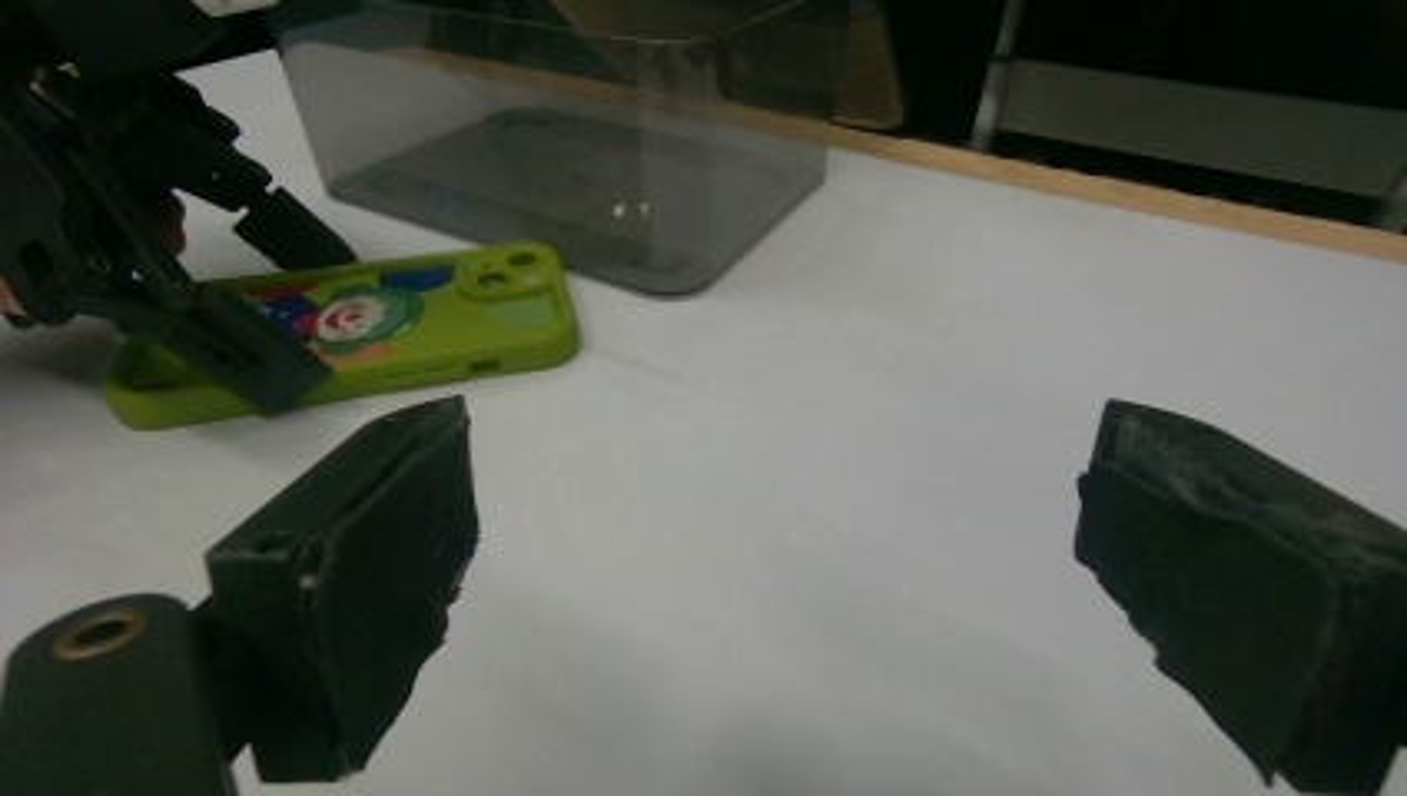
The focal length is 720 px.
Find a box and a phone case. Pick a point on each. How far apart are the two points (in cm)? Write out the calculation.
Box: pixel (572, 124), depth ≈ 26.6 cm
Phone case: pixel (436, 320), depth ≈ 26.1 cm
Difference across the image ≈ 8.7 cm
Depth difference = 26.6 − 26.1 = 0.5 cm
Total distance = √(difference across the image² + depth difference²) = √(8.7² + 0.5²) = 8.7 cm
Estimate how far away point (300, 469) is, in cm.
21.7
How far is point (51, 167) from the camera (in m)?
0.183
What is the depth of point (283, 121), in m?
0.457
